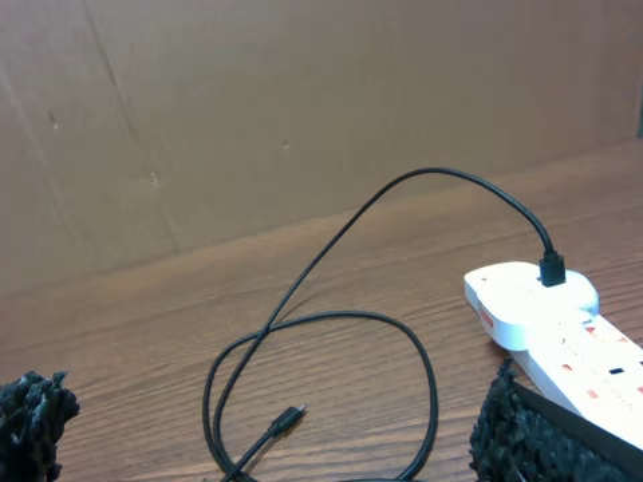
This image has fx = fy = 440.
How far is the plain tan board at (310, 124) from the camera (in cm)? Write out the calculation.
True span ≈ 68.4 cm
Endpoints: (134, 124), (636, 124)
Apparent span = 636 - 134 = 502 px
Depth = focal length * true span / apparent span = 440 * 68.4 / 502 = 60.0 cm
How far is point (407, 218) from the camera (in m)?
0.556
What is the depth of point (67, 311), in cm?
58.1
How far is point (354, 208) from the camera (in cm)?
63.2
